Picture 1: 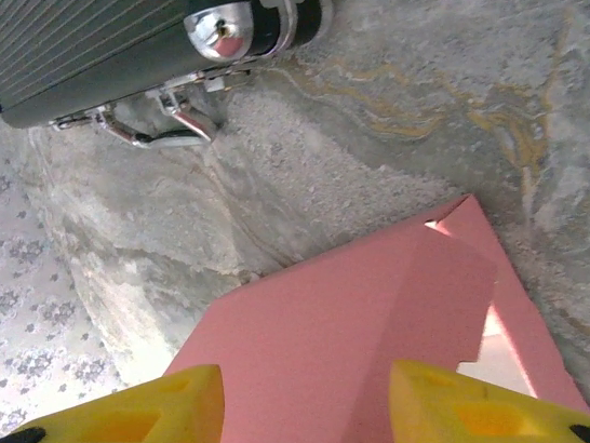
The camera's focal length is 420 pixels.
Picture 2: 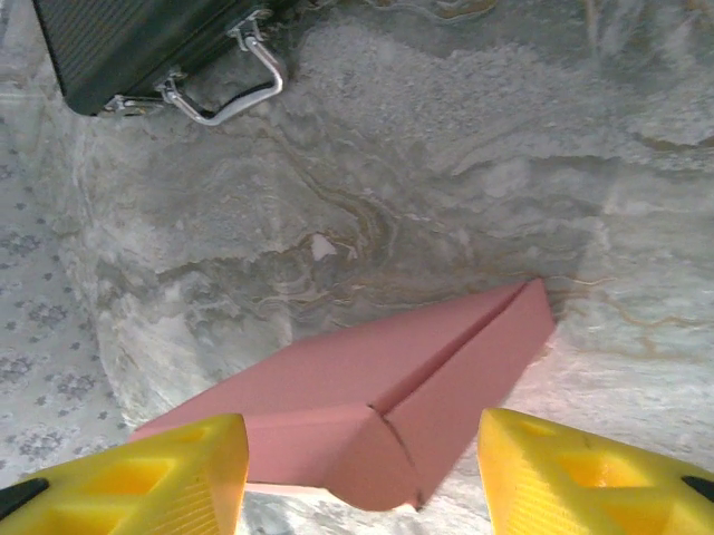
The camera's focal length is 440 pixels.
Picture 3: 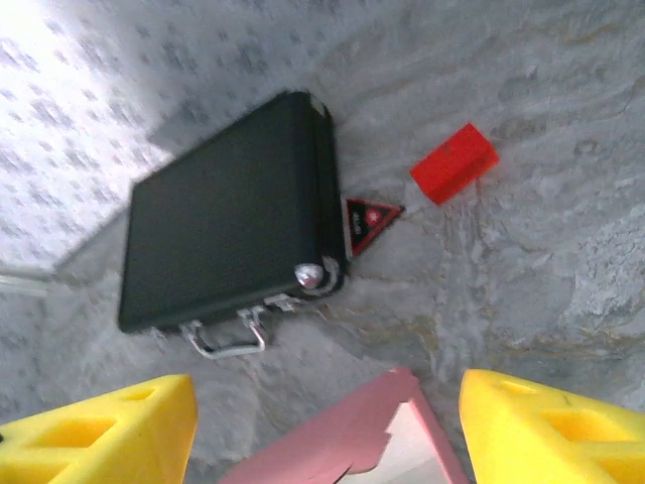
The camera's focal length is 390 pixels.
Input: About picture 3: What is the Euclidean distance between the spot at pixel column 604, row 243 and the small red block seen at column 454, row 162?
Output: 11.4 centimetres
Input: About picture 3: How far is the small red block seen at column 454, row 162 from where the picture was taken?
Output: 30.2 centimetres
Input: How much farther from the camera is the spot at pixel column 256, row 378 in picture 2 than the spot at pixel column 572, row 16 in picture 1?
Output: 12.5 centimetres
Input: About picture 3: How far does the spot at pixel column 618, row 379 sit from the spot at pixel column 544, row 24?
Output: 27.2 centimetres
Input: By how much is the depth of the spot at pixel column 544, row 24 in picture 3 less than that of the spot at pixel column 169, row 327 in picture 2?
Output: 15.8 centimetres
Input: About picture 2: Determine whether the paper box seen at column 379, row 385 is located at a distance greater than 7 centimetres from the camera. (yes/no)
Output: yes
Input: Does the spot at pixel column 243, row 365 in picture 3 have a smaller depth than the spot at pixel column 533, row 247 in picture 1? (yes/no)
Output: no
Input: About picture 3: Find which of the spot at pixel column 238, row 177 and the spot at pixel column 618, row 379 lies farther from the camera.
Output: the spot at pixel column 238, row 177
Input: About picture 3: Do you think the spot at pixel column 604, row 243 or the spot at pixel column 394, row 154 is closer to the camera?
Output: the spot at pixel column 604, row 243
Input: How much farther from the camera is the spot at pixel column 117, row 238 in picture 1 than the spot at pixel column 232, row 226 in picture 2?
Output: 10.4 centimetres
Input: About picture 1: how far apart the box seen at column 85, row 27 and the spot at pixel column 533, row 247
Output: 20.4 centimetres
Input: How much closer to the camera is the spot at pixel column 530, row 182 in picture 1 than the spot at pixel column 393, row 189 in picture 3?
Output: 21.7 centimetres
